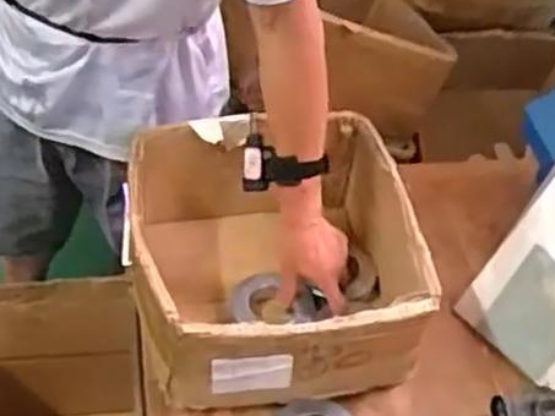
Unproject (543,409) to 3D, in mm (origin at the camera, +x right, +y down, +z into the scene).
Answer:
(322, 244, 1013)

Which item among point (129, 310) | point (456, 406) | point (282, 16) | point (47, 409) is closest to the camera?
point (282, 16)

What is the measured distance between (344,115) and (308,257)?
214mm

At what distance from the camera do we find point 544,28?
1.597 meters

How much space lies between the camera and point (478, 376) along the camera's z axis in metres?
1.082

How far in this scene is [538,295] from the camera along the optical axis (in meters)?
1.064

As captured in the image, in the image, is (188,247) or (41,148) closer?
(188,247)

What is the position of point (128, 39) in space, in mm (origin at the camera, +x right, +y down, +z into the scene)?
(-184, -207, 1059)

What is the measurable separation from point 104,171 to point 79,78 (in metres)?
0.246

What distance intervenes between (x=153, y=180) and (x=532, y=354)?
1.780ft

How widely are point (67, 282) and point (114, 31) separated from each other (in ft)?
1.073

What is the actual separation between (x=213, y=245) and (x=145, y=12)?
1.031ft

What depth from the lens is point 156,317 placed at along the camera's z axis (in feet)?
2.993

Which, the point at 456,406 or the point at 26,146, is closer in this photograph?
the point at 456,406

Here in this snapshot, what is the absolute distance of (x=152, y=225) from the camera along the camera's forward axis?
1.174 m

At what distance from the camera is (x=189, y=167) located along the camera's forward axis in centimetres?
112.2

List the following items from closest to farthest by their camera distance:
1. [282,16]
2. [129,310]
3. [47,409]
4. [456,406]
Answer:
[282,16], [456,406], [129,310], [47,409]

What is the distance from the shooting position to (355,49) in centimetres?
128.4

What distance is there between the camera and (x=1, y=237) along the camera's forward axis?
1.491 meters

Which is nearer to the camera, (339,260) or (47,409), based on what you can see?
(339,260)

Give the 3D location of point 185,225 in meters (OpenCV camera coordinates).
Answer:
(-0.129, 0.025, 1.187)

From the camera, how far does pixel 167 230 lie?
3.846 ft

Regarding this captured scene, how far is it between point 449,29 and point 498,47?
10.7cm
